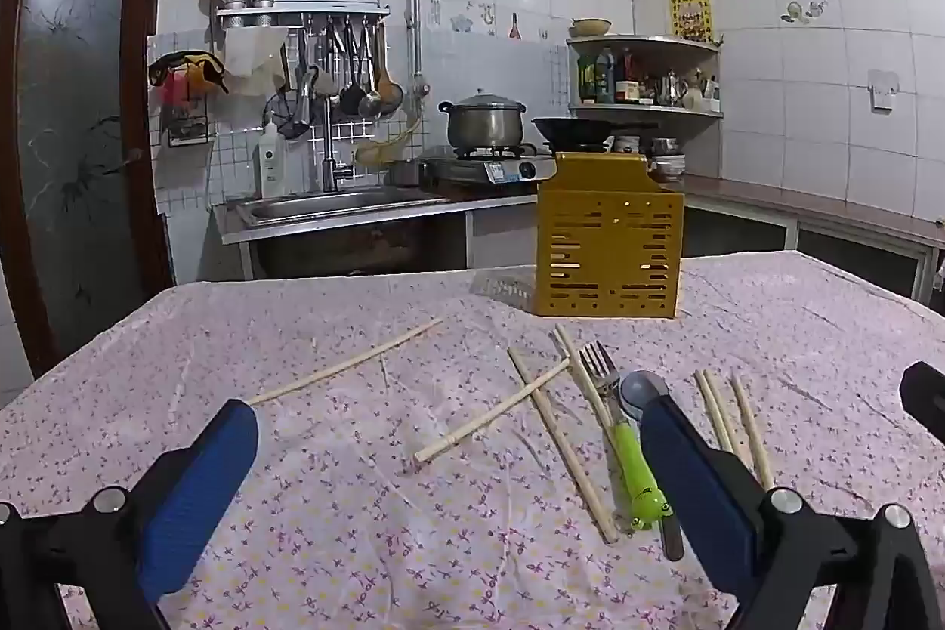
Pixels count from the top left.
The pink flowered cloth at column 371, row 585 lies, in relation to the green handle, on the left side of it in the image.
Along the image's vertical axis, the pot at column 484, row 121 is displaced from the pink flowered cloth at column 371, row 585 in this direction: up.
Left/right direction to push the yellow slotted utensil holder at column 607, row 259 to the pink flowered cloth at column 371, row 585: left.
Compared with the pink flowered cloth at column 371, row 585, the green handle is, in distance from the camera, farther.
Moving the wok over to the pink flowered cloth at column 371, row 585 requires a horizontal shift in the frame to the left.
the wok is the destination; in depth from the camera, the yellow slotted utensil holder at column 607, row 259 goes farther
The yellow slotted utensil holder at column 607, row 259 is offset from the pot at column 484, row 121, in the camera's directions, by 4.2 cm right, 45.5 cm down and 93.9 cm back.
